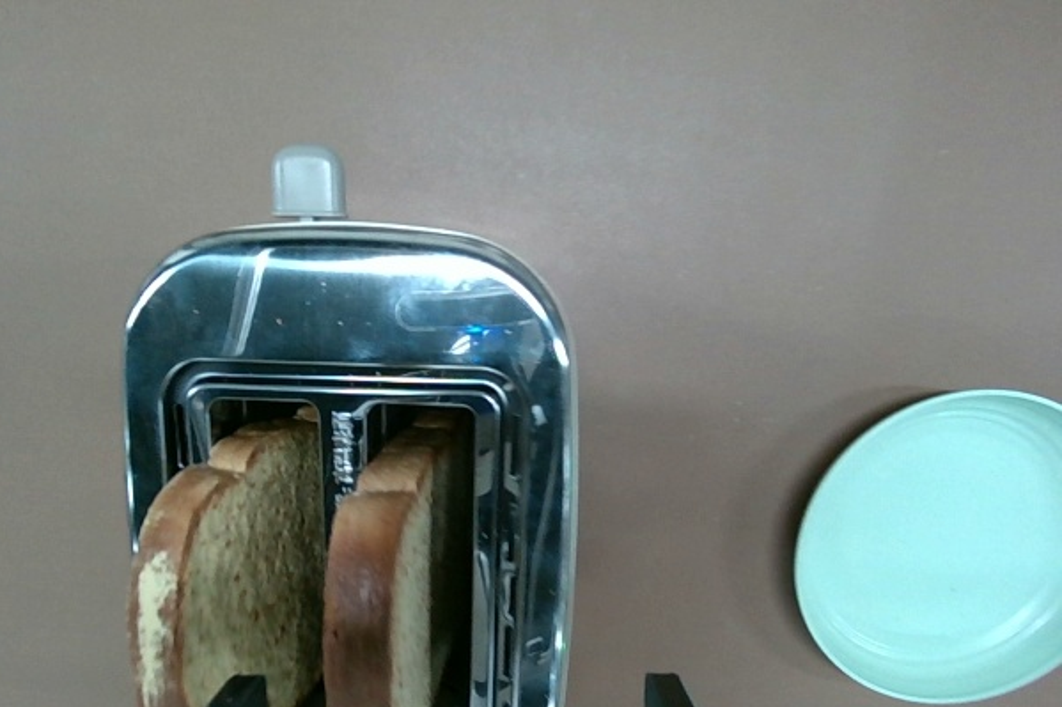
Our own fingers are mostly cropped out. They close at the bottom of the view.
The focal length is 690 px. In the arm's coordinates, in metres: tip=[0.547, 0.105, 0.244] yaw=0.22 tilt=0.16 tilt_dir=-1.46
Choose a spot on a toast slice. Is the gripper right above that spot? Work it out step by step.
Toast slice: pixel (398, 571)
Where the gripper would land: (473, 559)
Offset right in the image: about -0.020 m
Offset up in the image: about 0.013 m
Image right, in the arm's axes = (cos(yaw), sin(yaw)) = (cos(0.22), sin(0.22)) = (0.976, 0.218)
Image up, in the arm's axes = (-sin(yaw), cos(yaw)) = (-0.218, 0.976)
Move = offset right * image right + offset up * image up = -0.020 * (0.976, 0.218) + 0.013 * (-0.218, 0.976) = (-0.022, 0.008) m
Goal = tip + move = (0.547, 0.105) + (-0.022, 0.008) = (0.525, 0.113) m
Length of the move = sqrt((-0.022)^2 + 0.008^2) = 0.023 m
Lined up (within 0.02 m)? 0.023 >= 0.02, so no
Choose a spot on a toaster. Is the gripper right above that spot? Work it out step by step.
Toaster: pixel (362, 323)
Where the gripper would land: (473, 559)
Offset right in the image: about -0.032 m
Offset up in the image: about 0.081 m
Image right, in the arm's axes = (cos(yaw), sin(yaw)) = (cos(0.22), sin(0.22)) = (0.976, 0.218)
Image up, in the arm's axes = (-sin(yaw), cos(yaw)) = (-0.218, 0.976)
Move = offset right * image right + offset up * image up = -0.032 * (0.976, 0.218) + 0.081 * (-0.218, 0.976) = (-0.049, 0.072) m
Goal = tip + move = (0.547, 0.105) + (-0.049, 0.072) = (0.498, 0.177) m
Length of the move = sqrt((-0.049)^2 + 0.072^2) = 0.087 m
Lined up (within 0.02 m)? 0.087 >= 0.02, so no
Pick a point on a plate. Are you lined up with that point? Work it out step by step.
Plate: pixel (929, 536)
Where the gripper would land: (473, 559)
Offset right in the image: about 0.270 m
Offset up in the image: about -0.072 m, after correcting for the viewing angle (in raw pixels, the point is above the landing spot)
Image right, in the arm's axes = (cos(yaw), sin(yaw)) = (cos(0.22), sin(0.22)) = (0.976, 0.218)
Image up, in the arm's axes = (-sin(yaw), cos(yaw)) = (-0.218, 0.976)
Move = offset right * image right + offset up * image up = 0.270 * (0.976, 0.218) + (-0.072) * (-0.218, 0.976) = (0.279, -0.011) m
Goal = tip + move = (0.547, 0.105) + (0.279, -0.011) = (0.826, 0.094) m
Length of the move = sqrt(0.279^2 + (-0.011)^2) = 0.279 m
Lined up (within 0.02 m)? 0.279 >= 0.02, so no
